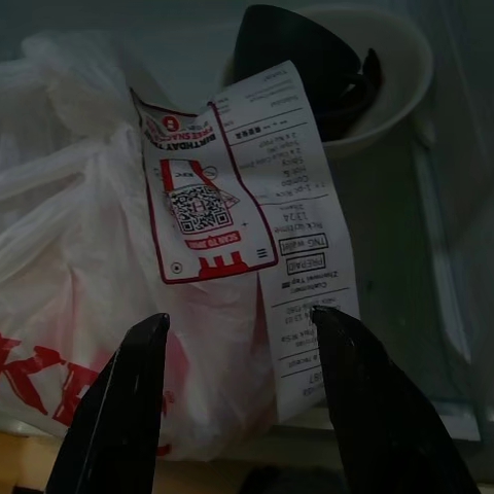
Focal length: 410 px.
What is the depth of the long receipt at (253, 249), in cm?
21.4
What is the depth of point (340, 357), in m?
0.093
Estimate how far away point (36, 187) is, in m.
0.200
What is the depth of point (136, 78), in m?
0.215
